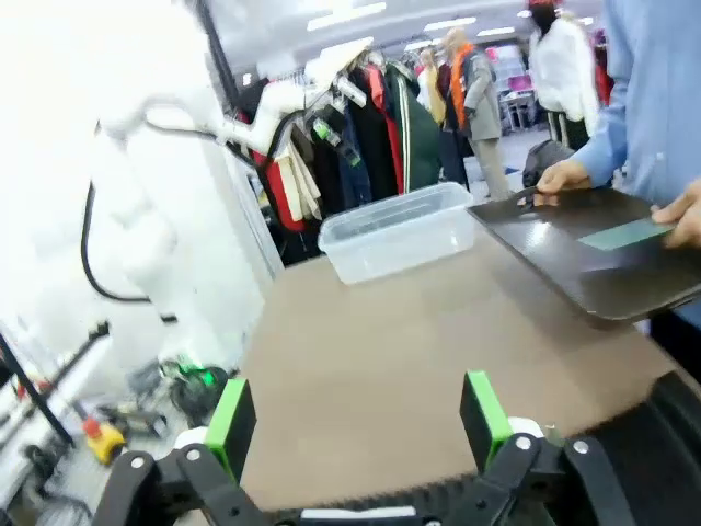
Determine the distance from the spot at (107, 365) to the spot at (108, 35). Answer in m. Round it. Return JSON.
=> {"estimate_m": 1.66}
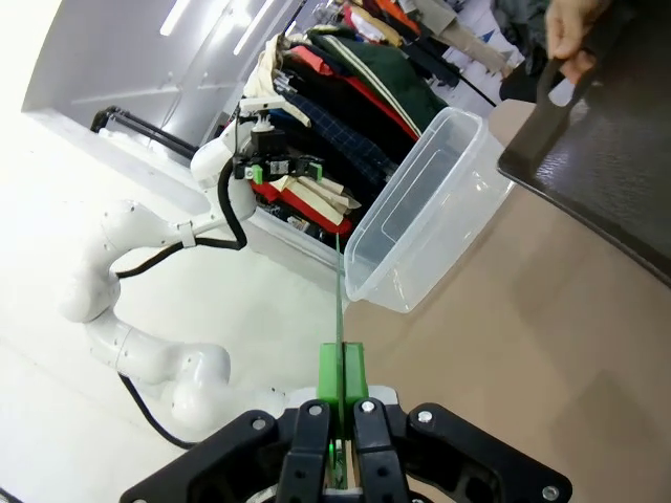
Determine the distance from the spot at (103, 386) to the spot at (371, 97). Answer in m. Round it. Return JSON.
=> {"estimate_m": 2.46}
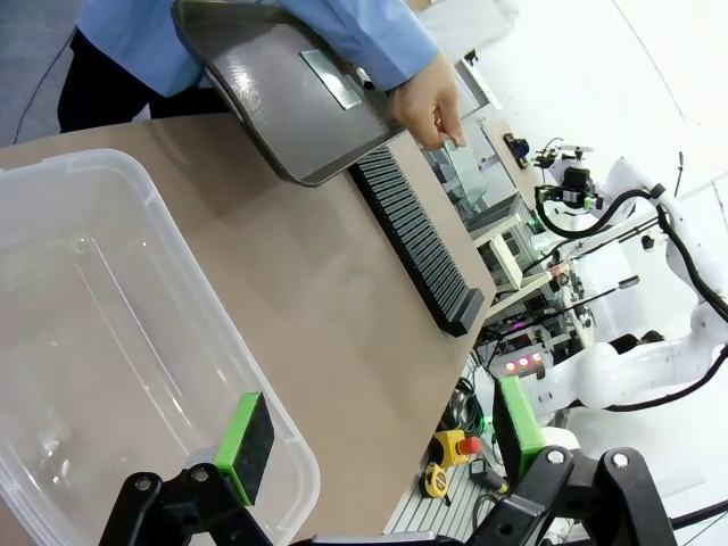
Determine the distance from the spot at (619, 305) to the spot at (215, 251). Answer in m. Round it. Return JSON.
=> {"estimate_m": 2.48}
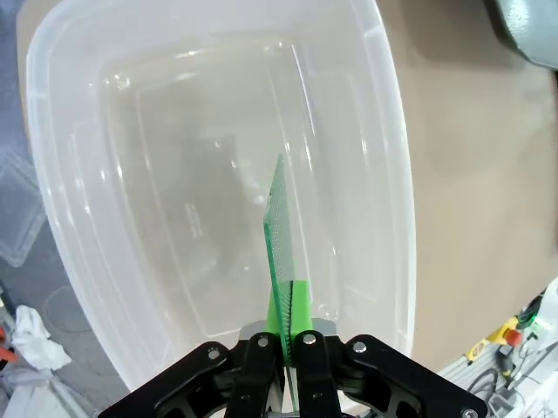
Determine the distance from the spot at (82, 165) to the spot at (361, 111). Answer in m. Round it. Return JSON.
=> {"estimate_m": 0.22}
